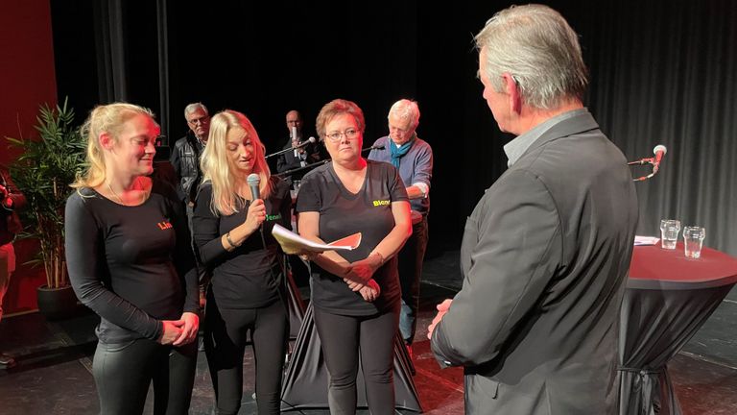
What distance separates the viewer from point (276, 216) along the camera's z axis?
236cm

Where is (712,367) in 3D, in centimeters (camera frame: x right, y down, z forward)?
(208, 97, 354)

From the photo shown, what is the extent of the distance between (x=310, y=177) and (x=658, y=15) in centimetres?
499

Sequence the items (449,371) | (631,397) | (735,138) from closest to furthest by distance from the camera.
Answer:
1. (631,397)
2. (449,371)
3. (735,138)

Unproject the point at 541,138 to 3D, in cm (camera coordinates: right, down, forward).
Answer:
(33, -13, 111)

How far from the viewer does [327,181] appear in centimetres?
242

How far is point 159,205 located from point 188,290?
1.15 feet

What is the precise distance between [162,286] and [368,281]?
0.77 metres

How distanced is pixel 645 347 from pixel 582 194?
146 centimetres

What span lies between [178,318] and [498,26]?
1.50 m

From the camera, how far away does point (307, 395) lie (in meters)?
3.06

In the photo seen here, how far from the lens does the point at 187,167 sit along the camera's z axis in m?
4.98

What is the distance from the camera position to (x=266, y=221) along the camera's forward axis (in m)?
2.32

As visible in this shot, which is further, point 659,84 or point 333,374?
point 659,84

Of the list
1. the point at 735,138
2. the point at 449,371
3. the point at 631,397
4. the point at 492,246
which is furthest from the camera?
the point at 735,138

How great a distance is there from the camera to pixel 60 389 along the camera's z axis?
3.43m

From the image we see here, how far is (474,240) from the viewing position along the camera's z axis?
1.18 metres

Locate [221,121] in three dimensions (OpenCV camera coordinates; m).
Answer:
(-0.58, -0.34, 2.31)

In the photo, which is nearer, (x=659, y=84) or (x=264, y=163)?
(x=264, y=163)

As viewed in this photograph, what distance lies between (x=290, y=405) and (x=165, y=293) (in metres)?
1.34

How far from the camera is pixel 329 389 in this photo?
2404 millimetres

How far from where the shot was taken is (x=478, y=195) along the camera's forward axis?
8.29 meters

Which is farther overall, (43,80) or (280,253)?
(43,80)
